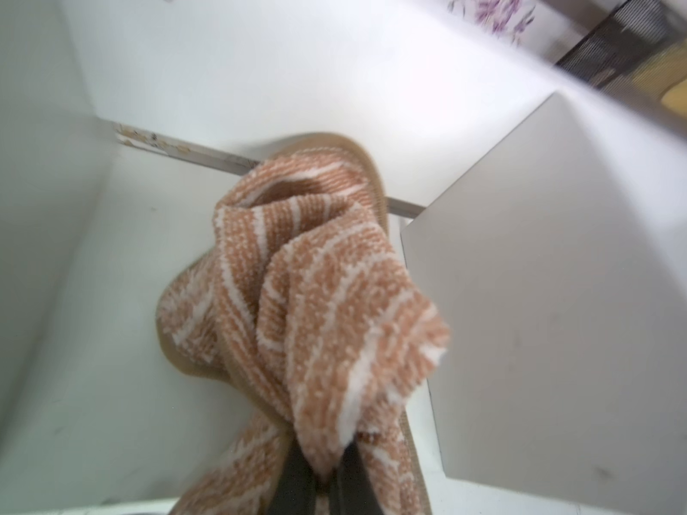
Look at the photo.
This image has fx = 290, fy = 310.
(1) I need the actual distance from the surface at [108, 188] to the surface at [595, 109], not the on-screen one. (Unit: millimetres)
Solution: About 212 mm apart.
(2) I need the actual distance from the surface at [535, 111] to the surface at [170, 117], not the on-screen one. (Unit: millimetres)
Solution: About 155 mm apart.
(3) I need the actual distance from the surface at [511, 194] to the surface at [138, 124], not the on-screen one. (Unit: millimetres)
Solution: About 164 mm apart.
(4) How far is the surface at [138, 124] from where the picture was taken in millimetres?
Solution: 113 mm, roughly.
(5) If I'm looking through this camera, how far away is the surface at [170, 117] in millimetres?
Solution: That's 113 mm.
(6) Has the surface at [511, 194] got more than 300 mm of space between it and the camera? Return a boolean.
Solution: false
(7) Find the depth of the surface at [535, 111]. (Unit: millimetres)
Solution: The surface at [535, 111] sits about 130 mm away.
